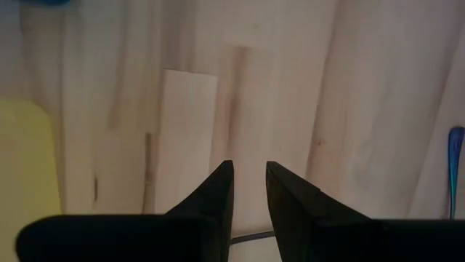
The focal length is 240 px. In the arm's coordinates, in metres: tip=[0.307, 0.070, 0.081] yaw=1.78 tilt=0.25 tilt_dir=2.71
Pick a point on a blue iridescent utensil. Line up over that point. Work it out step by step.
Blue iridescent utensil: pixel (454, 141)
Spot straight below the gripper: (229, 139)
Offset right in the picture: about 0.245 m
Offset up in the picture: about -0.010 m
Picture right, in the arm's axes = (cos(yaw), sin(yaw)) = (cos(1.78), sin(1.78)) = (-0.208, 0.978)
Picture up, in the arm's axes = (-sin(yaw), cos(yaw)) = (-0.978, -0.208)
Move = offset right * picture right + offset up * picture up = 0.245 * (-0.208, 0.978) + (-0.010) * (-0.978, -0.208) = (-0.041, 0.242) m
Target = tip + move = (0.307, 0.070) + (-0.041, 0.242) = (0.266, 0.312) m
Length of the move = sqrt((-0.041)^2 + 0.242^2) = 0.245 m
Already lined up (within 0.02 m)? 0.245 >= 0.02, so no
